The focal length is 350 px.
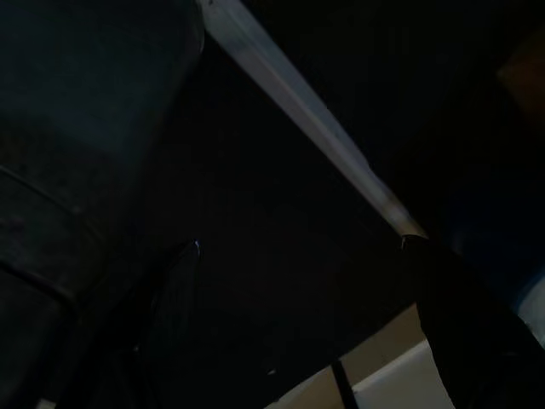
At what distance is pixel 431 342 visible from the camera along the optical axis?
0.09m

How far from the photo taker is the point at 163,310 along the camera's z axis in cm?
8.0

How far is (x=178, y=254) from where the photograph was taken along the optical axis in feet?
0.32

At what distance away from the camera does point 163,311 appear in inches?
3.16

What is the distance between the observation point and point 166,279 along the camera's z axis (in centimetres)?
8.6
